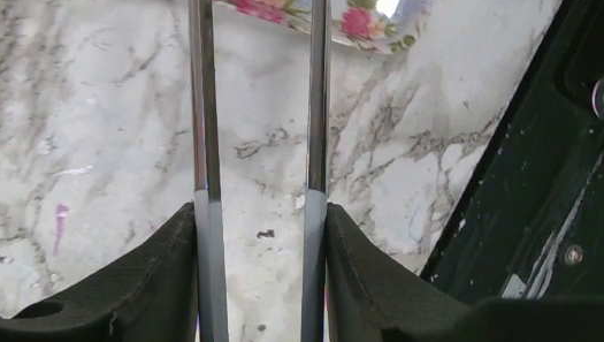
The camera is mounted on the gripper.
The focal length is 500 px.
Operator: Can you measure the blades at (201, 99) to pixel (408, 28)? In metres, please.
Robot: 0.159
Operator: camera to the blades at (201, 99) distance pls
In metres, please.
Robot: 0.137
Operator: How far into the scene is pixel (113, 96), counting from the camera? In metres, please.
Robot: 0.249
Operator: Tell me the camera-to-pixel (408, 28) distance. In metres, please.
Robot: 0.260
